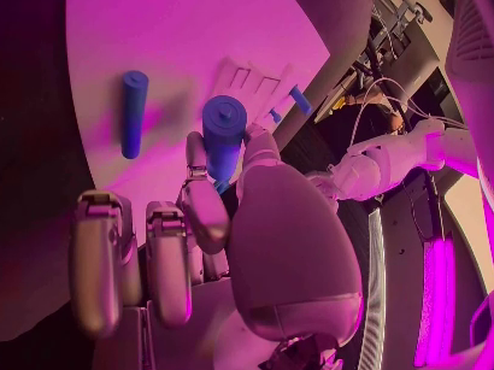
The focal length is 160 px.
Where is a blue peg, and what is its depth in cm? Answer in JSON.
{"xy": [133, 111], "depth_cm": 7.8}
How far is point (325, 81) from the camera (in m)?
0.389
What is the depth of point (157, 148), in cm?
14.1
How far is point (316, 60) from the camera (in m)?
0.232
